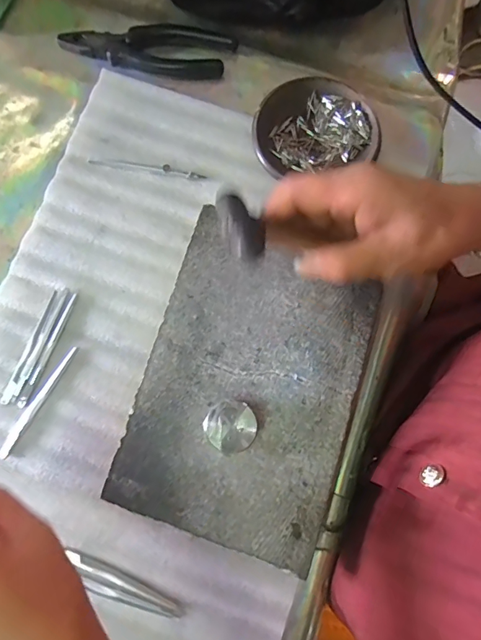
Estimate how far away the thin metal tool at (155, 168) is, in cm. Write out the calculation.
Edge pixels: (89, 160), (208, 177)
Real size across the view ≈ 11.1 cm
Size in the image = √((208 − 89)² + (177 − 160)²) = 120 px
Focal length ≈ 420 px
Depth = focal length × real size / size in the image = 420 × 11.1 / 120 = 38.9 cm
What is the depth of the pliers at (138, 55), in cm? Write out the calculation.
Edge pixels: (57, 37), (223, 64)
Real size across the view ≈ 16.2 cm
Size in the image = √((223 − 57)² + (64 − 37)²) = 168 px
Depth = focal length × real size / size in the image = 420 × 16.2 / 168 = 40.5 cm
